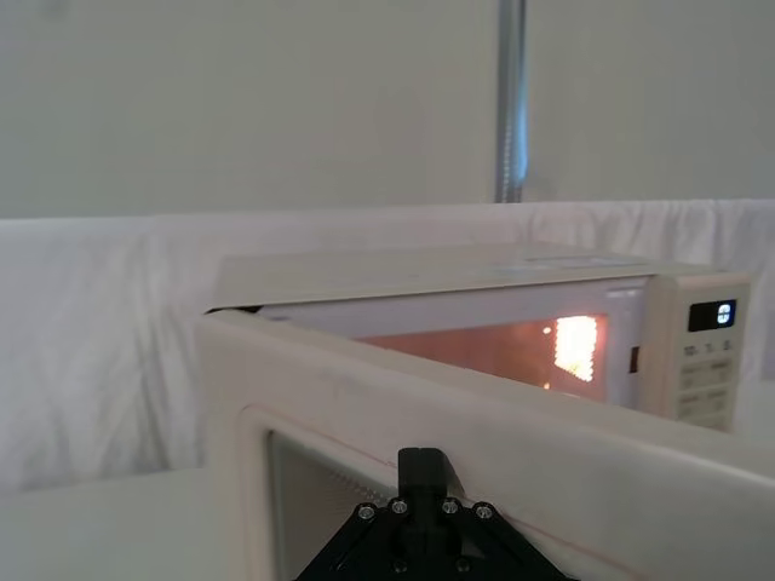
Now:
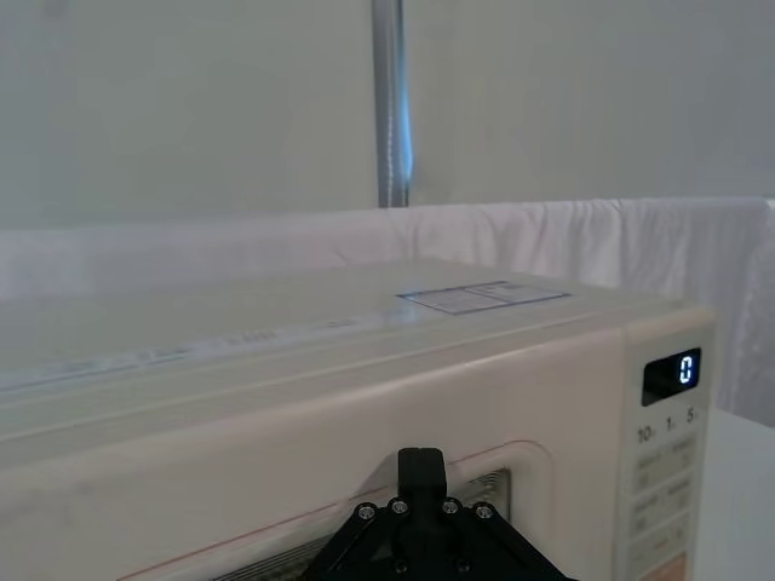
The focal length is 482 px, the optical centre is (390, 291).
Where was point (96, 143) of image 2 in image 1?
[288, 150]
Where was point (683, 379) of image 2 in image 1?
[721, 320]
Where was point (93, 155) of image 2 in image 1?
[286, 159]
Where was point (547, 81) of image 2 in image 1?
[655, 91]
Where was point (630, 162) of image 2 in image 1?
[737, 164]
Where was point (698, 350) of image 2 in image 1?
[734, 301]
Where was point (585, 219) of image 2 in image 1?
[680, 216]
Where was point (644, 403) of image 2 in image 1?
[690, 330]
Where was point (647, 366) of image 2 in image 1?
[692, 305]
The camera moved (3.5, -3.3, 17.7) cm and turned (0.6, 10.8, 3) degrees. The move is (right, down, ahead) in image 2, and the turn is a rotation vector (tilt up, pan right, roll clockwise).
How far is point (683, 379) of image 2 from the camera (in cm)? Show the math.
Same point in image 1: (721, 320)
Lens distortion: small
With the camera's turn undone = (721, 320) rotated by (-0.6, -10.8, -3) degrees = (603, 309)
Disparity in x = 603 - 683 = -80 px
Pixels from centre = 603 - 390 = 213 px
Depth = (focal length × move right - pixels from centre × move ahead) / disparity = (482 × 3.5 - 213 × 17.7) / (-80) = (1687 - 3770.1) / (-80) = -2083.1 / (-80) = 26.0 cm
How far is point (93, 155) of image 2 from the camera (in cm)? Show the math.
Same point in image 1: (286, 159)
Lens distortion: small
With the camera's turn undone = (286, 159) rotated by (-0.6, -10.8, -3) degrees = (179, 165)
Disparity in x = 179 - 93 = 86 px
Pixels from centre = 179 - 390 = -211 px
Depth = (focal length × move right - pixels from centre × move ahead) / disparity = (482 × 3.5 - (-211) × 17.7) / 86 = (1687 - (-3734.7)) / 86 = 5421.7 / 86 = 63.0 cm
